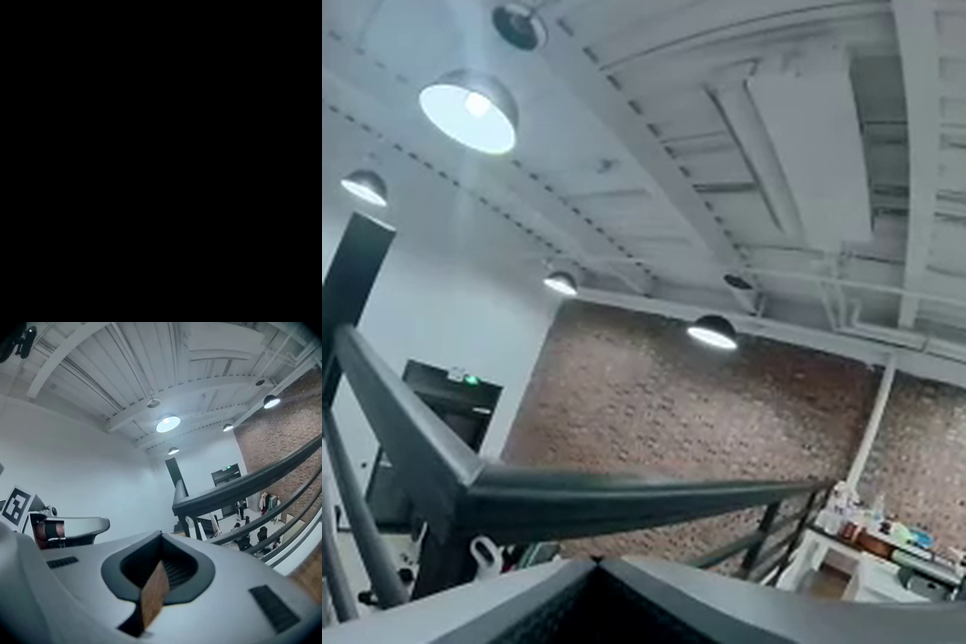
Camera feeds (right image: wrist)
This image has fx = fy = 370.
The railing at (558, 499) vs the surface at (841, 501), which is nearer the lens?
The railing at (558, 499) is the nearer one.
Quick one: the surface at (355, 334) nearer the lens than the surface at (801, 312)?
yes
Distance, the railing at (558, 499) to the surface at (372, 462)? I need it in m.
Straight line: 6.78 m.
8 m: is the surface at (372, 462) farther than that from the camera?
no
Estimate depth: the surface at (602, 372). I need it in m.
The depth is 6.47 m.
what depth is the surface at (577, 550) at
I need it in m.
Around 5.33 m.
